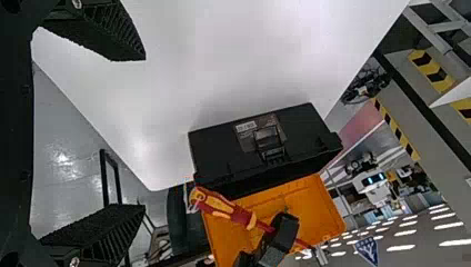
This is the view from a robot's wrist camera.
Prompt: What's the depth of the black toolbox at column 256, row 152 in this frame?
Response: 53.5 cm

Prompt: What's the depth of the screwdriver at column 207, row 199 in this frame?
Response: 33.1 cm

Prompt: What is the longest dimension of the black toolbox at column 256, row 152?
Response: 33.5 cm

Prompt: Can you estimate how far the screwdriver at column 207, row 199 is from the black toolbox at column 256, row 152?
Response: 22.5 cm

